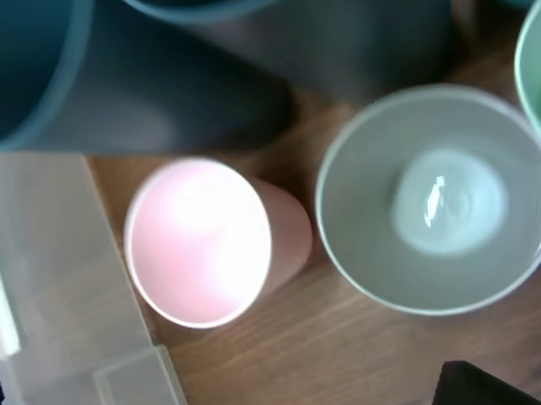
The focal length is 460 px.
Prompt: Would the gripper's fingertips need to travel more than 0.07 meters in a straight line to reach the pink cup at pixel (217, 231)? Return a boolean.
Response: true

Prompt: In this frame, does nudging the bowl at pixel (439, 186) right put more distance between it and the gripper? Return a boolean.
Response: true

